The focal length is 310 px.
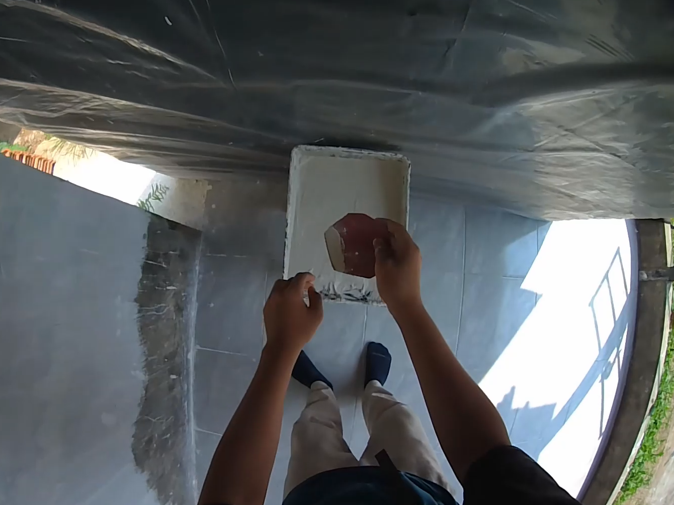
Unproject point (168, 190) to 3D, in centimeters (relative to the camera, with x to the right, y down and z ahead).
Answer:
(-73.7, -28.7, 120.5)

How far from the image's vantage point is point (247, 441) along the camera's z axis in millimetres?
308

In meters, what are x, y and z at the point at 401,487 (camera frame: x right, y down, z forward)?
(0.121, 0.371, 0.384)

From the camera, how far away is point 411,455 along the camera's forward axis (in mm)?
516

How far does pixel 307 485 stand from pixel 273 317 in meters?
0.355

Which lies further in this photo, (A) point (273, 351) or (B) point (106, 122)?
(B) point (106, 122)

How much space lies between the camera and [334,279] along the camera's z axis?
2.333ft

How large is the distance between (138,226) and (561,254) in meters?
2.104

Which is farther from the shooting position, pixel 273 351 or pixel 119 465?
pixel 119 465

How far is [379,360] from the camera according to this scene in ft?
3.689

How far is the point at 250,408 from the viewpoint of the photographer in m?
0.339

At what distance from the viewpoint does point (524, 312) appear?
45.26 inches

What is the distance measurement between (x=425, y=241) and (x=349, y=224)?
83.2 cm

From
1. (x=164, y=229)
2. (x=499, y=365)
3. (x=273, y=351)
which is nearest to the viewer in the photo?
(x=273, y=351)

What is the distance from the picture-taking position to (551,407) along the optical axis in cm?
111.8

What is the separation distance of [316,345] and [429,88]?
1.001 metres

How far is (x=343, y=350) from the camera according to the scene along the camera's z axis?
3.754 ft

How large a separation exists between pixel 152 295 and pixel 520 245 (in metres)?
1.432

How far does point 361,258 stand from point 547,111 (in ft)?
1.229

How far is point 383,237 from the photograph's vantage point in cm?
43.9

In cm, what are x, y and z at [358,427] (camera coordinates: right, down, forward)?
(10.7, 70.7, 111.6)

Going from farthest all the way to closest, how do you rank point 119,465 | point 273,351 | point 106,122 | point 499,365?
point 499,365 → point 119,465 → point 106,122 → point 273,351

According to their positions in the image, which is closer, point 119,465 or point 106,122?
point 106,122
